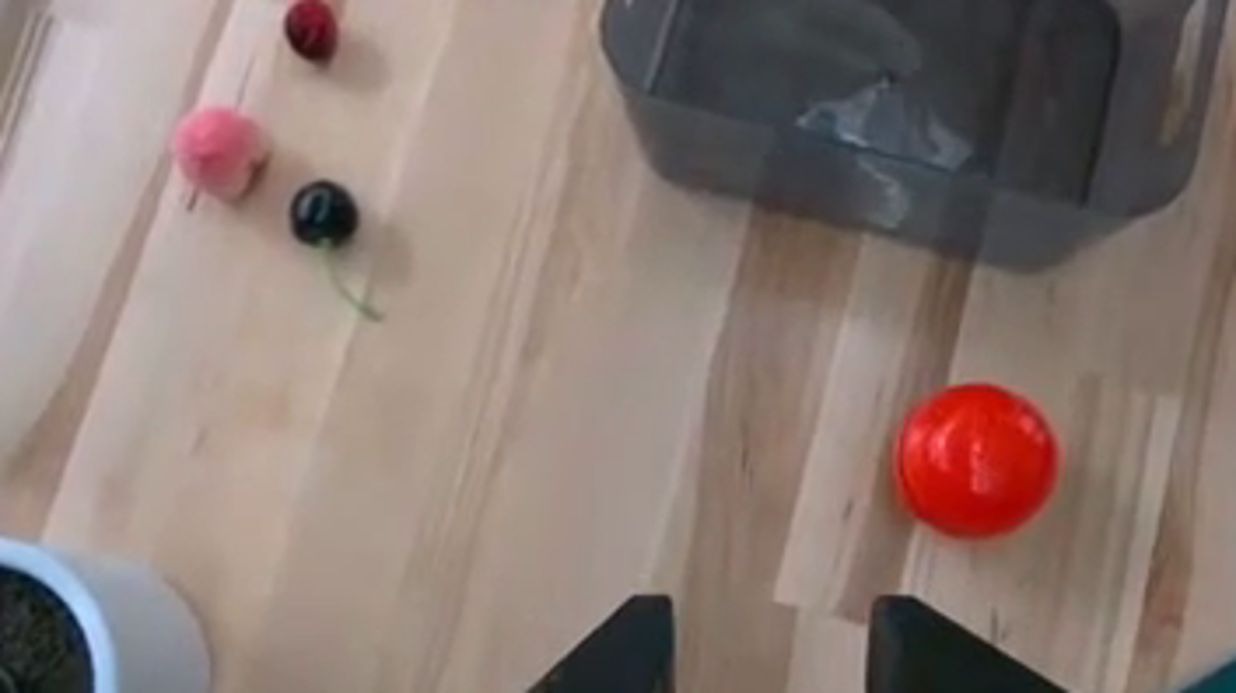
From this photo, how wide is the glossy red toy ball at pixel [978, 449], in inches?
2.1 inches or so.
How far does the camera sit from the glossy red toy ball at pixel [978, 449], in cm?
38.7 centimeters, roughly.
